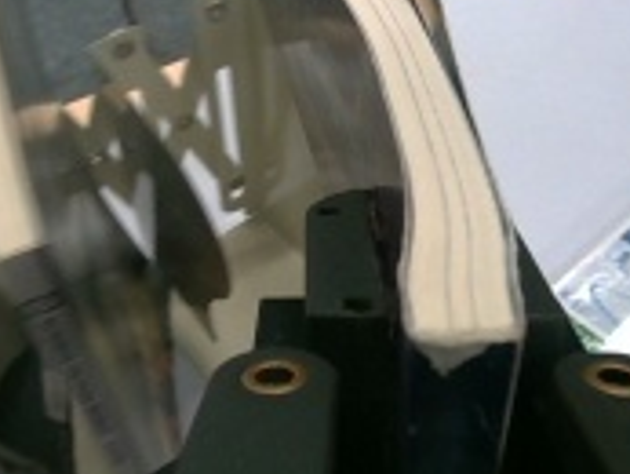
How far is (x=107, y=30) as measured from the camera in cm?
161.8

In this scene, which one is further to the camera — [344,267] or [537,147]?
[537,147]

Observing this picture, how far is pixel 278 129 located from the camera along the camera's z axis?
0.401 m

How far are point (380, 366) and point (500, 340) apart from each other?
0.019 meters

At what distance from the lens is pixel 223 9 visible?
34.9cm

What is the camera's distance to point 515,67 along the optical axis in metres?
0.556

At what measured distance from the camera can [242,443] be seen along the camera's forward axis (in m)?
0.065

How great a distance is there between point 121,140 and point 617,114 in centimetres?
33.9

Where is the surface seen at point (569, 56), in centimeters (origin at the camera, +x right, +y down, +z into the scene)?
(18.4, -12.9, 56.5)

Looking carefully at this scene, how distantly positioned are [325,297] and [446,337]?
2.2 cm

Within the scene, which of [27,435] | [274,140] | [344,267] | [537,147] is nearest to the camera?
[344,267]

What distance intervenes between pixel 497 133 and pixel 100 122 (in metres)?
0.271

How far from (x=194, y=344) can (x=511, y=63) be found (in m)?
0.308

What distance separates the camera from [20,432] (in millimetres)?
344

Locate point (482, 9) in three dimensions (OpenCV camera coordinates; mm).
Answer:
(127, -172, 599)

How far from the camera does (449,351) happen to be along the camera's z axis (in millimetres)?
66

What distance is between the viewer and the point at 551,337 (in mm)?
83

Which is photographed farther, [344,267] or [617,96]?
[617,96]

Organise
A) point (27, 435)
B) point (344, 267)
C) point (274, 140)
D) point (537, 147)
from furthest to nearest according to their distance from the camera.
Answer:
point (537, 147) > point (274, 140) > point (27, 435) > point (344, 267)

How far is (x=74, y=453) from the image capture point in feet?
1.223

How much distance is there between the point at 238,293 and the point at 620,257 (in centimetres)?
22.0

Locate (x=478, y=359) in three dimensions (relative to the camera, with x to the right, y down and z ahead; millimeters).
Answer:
(14, 10, 66)
